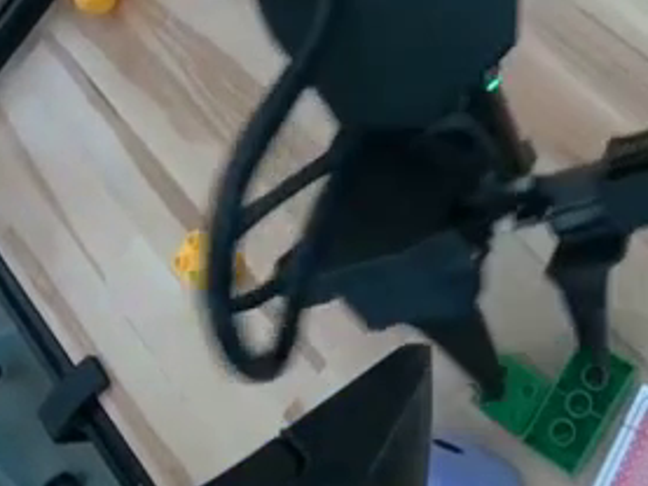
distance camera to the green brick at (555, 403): 37.2 centimeters
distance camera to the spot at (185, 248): 50.6 centimeters
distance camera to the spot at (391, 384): 9.0 centimeters
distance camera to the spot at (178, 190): 54.6 centimeters
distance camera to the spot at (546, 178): 27.9 centimeters
